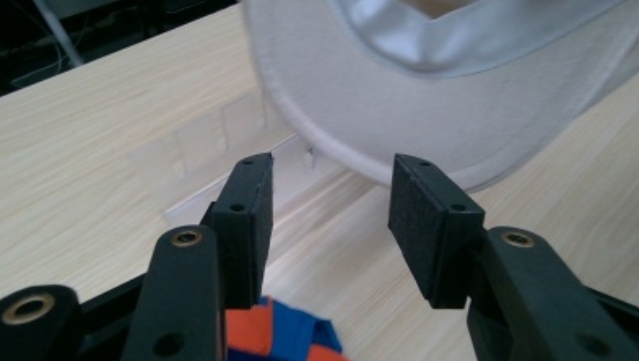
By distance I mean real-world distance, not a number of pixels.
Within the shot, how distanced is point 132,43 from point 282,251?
1.95 metres

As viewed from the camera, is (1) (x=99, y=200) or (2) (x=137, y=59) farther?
(2) (x=137, y=59)

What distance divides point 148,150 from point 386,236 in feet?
0.60

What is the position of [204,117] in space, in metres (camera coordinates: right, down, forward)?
(-0.086, -0.046, 0.259)

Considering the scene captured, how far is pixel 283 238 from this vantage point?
270mm

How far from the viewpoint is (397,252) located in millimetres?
261

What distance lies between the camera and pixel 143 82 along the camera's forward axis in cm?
40.8

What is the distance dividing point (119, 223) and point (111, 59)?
0.27 m

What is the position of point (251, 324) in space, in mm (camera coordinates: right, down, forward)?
(-36, 76, 184)

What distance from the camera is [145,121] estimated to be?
0.36 metres

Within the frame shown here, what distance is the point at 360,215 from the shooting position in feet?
0.93

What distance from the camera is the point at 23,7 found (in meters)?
1.39

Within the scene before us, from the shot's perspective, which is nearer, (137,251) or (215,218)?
(215,218)

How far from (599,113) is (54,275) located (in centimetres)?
50.4

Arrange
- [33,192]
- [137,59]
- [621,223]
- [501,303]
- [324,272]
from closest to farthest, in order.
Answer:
[501,303] < [324,272] < [621,223] < [33,192] < [137,59]

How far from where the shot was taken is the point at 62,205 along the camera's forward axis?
0.29 metres

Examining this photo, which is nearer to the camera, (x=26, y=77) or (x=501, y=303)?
(x=501, y=303)

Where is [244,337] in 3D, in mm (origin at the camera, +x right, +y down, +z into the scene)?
(-38, 80, 177)

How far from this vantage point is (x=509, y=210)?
0.926 ft

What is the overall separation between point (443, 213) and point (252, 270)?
46mm

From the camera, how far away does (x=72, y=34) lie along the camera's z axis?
5.225 ft

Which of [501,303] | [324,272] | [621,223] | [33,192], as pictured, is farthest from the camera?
[33,192]

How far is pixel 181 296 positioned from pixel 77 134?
377mm
